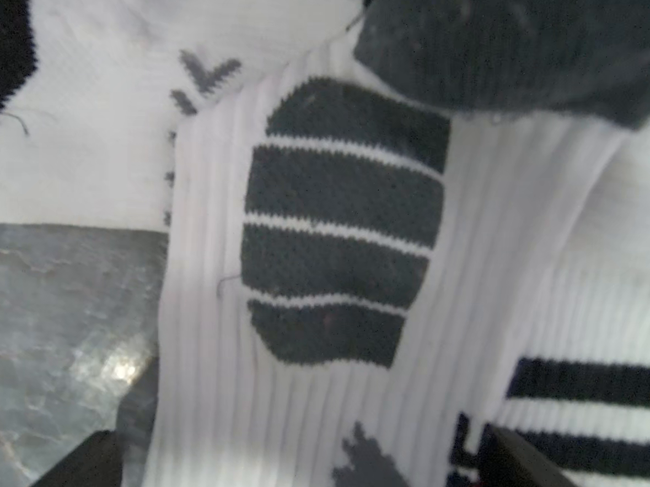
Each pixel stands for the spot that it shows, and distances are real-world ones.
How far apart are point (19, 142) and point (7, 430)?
73mm

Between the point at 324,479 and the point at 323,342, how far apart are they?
3.4cm

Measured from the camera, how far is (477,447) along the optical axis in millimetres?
84

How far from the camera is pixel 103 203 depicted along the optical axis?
0.277ft

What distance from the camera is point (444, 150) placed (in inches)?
3.03

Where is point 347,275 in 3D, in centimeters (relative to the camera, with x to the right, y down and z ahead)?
(0.4, 0.6, 7.9)

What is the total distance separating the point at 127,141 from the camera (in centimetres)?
8.1

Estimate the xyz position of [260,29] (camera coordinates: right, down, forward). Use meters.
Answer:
(-0.015, -0.044, 0.081)

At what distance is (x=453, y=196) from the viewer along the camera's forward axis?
0.078 meters

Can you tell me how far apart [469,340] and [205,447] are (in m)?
0.068

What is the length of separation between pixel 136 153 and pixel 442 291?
7.4cm

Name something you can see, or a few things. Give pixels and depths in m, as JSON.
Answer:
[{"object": "ribbed white sock", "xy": [203, 288], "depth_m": 0.081}]

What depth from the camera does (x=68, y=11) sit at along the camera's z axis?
2.89 inches

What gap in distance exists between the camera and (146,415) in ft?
0.316

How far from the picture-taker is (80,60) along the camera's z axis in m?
0.076
